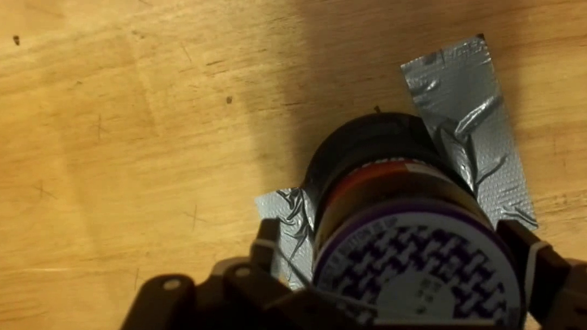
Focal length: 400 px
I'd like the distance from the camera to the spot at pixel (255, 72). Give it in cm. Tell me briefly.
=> 24.8 centimetres.
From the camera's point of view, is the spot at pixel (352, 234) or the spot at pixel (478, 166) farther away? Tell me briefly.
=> The farther one is the spot at pixel (478, 166).
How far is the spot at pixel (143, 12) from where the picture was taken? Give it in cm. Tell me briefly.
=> It's 25.0 centimetres away.
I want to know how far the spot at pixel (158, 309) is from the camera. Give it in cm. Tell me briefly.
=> The camera is 9.7 centimetres from the spot at pixel (158, 309).
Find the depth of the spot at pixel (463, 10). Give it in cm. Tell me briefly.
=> Close to 22.1 centimetres.
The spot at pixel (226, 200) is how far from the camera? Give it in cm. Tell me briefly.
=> It's about 27.3 centimetres away.
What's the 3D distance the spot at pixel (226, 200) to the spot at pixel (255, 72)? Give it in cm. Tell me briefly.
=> Looks like 8.7 centimetres.
